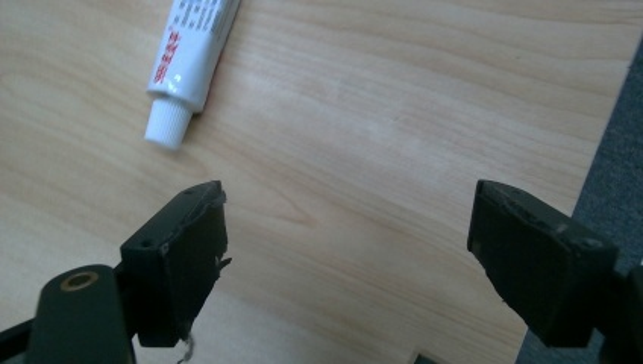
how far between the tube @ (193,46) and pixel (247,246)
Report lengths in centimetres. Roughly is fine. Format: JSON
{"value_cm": 8}

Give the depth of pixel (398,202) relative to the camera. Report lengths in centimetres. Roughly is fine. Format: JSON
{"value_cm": 14}

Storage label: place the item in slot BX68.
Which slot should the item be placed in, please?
Slot BX68

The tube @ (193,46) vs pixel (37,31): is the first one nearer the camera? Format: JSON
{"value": true}

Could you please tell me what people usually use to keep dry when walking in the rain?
An umbrella or raincoat

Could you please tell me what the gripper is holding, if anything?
The gripper is not holding anything.

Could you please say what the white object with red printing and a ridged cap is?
A squeezable tube

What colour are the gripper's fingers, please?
The gripper's fingers are black.

